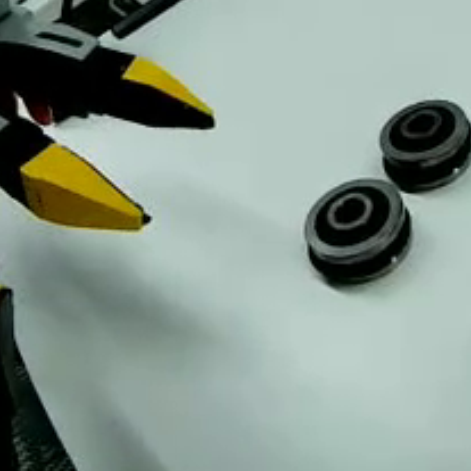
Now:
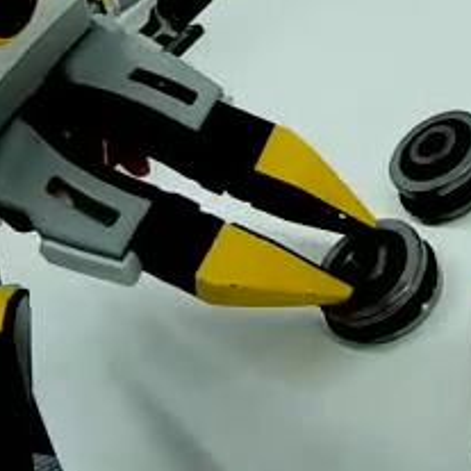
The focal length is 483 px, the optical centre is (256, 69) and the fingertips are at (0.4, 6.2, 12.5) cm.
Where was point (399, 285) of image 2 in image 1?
[377, 235]
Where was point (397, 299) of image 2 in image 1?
[373, 246]
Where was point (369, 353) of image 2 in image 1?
[343, 293]
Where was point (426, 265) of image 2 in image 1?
[403, 223]
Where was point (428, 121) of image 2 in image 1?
[419, 105]
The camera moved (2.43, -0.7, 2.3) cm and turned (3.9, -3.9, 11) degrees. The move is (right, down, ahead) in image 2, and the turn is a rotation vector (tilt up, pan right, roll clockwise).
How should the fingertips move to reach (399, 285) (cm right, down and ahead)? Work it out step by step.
Same point in image 1: (377, 235)
Lens distortion: large, but it has little effect on this depth
With the camera's turn undone = (377, 235) rotated by (-3.9, 3.9, -11) degrees = (450, 246)
Parallax in x = 450 - 399 = 51 px
Pixels from centre = 450 - 256 = 194 px
Depth = (focal length × move right - pixels from centre × move ahead) / parallax = (483 × 2.43 - 194 × 2.3) / 51 = (1173.69 - 446.2) / 51 = 727.49 / 51 = 14.3 cm
Right of the camera ≈ 4.7 cm
Down from the camera ≈ 7.2 cm
From the fingertips = (right, down, depth) - fingertips = (4.7, 7.2, 14.3) - (0.4, 6.2, 12.5) = (4.3, 1.0, 1.8) cm
Between the fingers? no
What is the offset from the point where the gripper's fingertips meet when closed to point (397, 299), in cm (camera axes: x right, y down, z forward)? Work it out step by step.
Same point in image 1: (373, 246)
Lens distortion: large, but it has little effect on this depth
With the camera's turn undone = (373, 246) rotated by (-3.9, 3.9, -11) degrees = (449, 258)
Parallax in x = 449 - 397 = 52 px
Pixels from centre = 449 - 256 = 193 px
Depth = (focal length × move right - pixels from centre × move ahead) / parallax = (483 × 2.43 - 193 × 2.3) / 52 = (1173.69 - 443.9) / 52 = 729.79 / 52 = 14.0 cm
Right of the camera ≈ 4.6 cm
Down from the camera ≈ 7.5 cm
From the fingertips = (right, down, depth) - fingertips = (4.6, 7.5, 14.0) - (0.4, 6.2, 12.5) = (4.2, 1.3, 1.5) cm
Between the fingers? maybe
